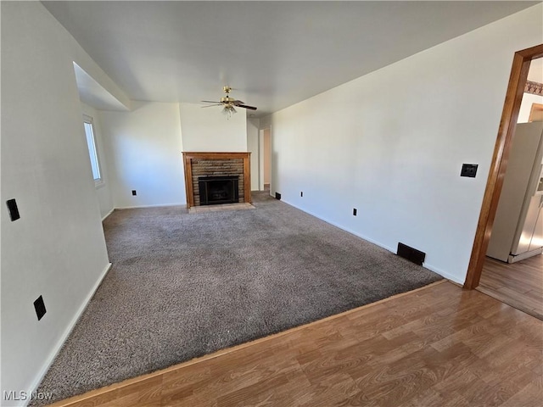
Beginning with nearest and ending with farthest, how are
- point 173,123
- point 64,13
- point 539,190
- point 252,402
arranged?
point 252,402 < point 64,13 < point 539,190 < point 173,123

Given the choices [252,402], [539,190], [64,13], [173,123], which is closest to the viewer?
[252,402]

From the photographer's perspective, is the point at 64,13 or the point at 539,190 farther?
the point at 539,190

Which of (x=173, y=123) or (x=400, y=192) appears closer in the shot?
(x=400, y=192)

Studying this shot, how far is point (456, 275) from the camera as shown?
233cm

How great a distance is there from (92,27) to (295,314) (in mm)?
2942

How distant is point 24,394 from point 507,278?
3978mm

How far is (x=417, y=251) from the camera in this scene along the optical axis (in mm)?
2701

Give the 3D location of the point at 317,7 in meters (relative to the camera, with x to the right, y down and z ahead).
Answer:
(0.34, -1.44, 1.68)

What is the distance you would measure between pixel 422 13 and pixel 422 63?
0.83 metres

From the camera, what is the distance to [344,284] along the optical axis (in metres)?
2.31

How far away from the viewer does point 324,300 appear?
206 cm

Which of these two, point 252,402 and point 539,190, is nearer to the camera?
point 252,402

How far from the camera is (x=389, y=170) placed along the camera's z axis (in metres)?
2.97

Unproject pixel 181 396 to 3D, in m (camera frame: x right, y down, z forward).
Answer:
(-0.48, 1.04, 1.24)

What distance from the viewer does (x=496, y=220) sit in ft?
9.44

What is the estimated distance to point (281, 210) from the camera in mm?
5133

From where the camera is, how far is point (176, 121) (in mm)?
5215

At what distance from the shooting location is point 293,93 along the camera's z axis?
420cm

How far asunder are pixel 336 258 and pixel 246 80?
2829 millimetres

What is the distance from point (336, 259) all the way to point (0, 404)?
271cm

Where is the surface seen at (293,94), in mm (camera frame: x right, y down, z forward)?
(401, -2022, 4270)

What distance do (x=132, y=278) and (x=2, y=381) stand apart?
1341 mm
